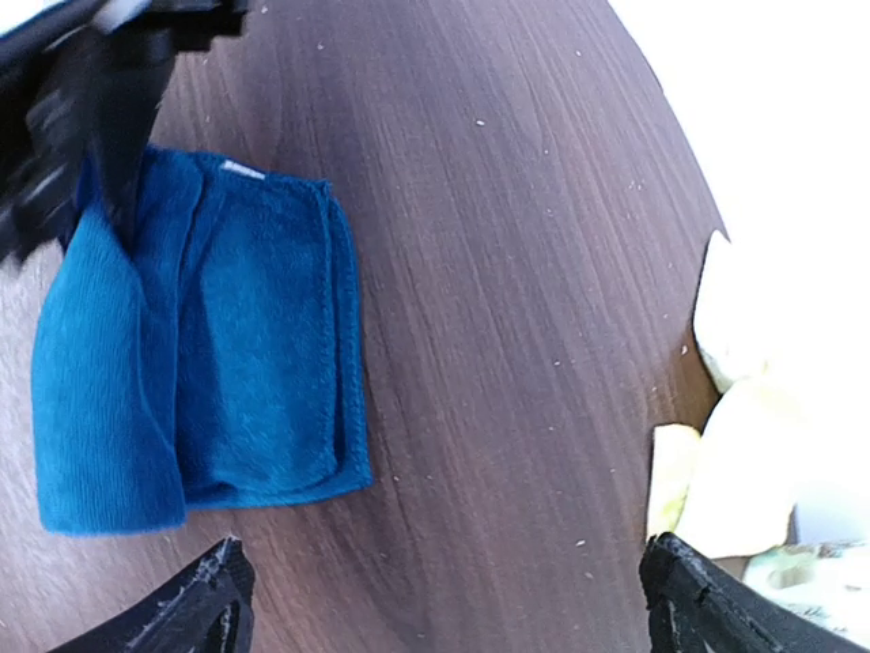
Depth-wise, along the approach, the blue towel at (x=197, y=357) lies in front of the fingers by 0.085 m.
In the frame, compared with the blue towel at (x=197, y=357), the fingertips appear lower.
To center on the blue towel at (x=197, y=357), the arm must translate left.
